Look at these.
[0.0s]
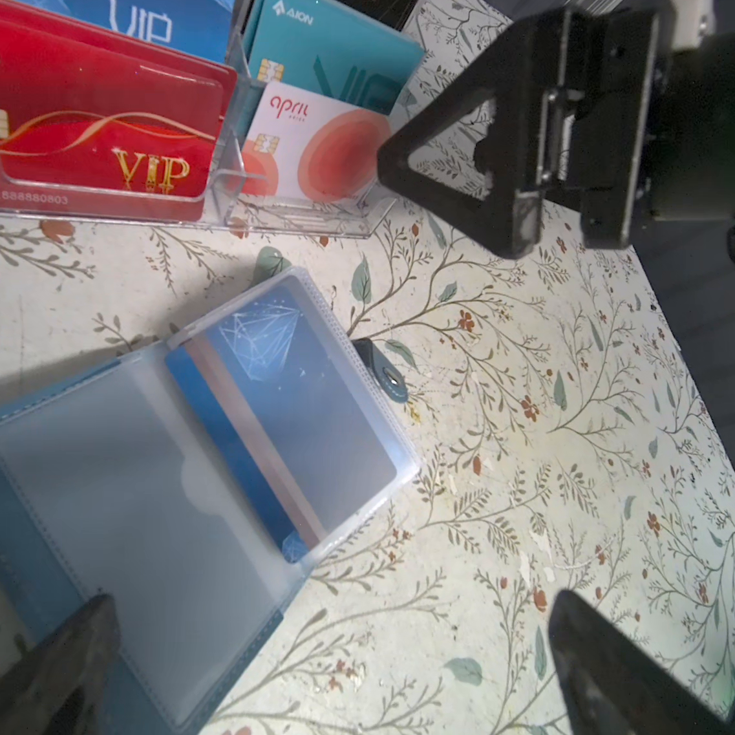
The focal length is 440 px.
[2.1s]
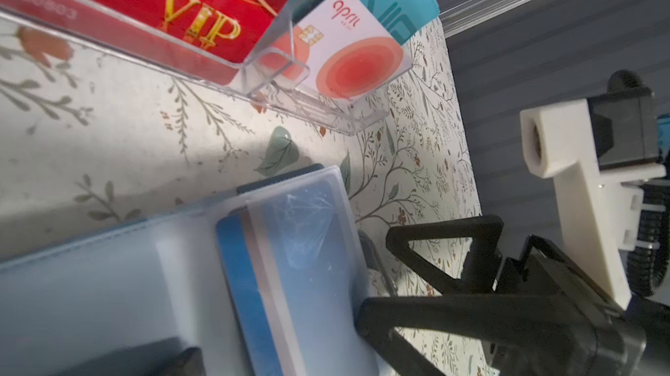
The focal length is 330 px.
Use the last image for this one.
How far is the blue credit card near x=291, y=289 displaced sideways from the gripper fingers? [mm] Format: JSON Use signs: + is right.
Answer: {"right_mm": -22}
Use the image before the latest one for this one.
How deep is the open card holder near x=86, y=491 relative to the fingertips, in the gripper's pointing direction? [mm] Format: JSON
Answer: {"answer_mm": 40}
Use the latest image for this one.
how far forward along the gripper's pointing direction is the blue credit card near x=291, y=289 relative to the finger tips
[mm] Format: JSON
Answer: {"answer_mm": 25}
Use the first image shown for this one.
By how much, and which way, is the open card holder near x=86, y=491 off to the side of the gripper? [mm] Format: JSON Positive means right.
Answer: {"right_mm": -71}
